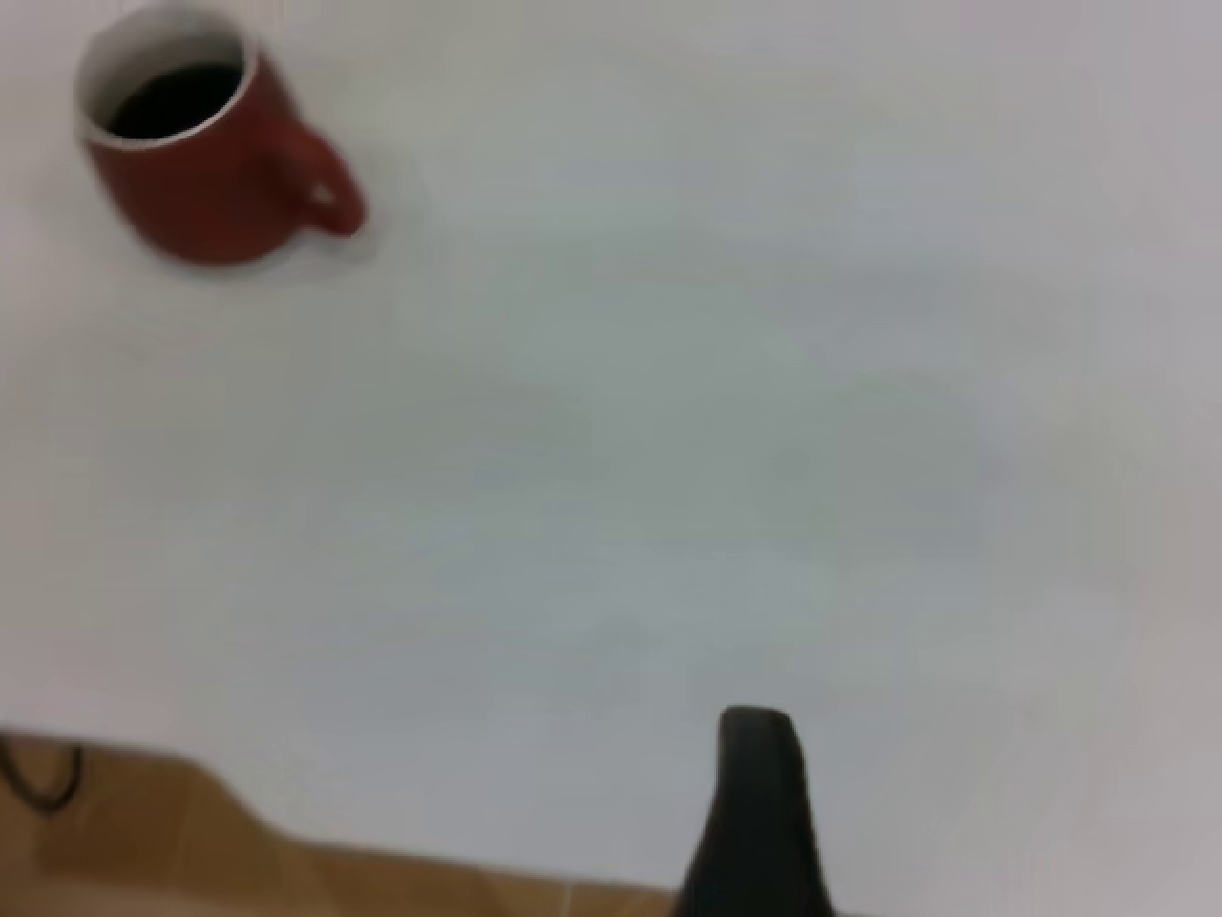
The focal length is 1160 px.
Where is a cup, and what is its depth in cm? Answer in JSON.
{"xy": [201, 161], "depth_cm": 49.5}
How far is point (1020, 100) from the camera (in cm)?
59.4
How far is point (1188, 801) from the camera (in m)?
0.459
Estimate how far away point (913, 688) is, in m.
0.477
